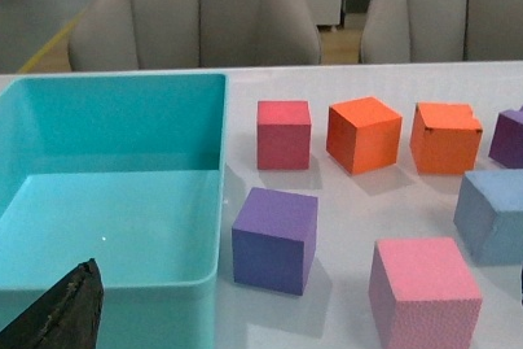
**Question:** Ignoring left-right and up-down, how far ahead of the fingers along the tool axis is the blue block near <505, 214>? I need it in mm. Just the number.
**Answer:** 257

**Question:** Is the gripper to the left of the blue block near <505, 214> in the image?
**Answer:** Yes.

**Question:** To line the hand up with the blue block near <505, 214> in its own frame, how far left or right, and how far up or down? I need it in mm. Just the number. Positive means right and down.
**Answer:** 199, 189

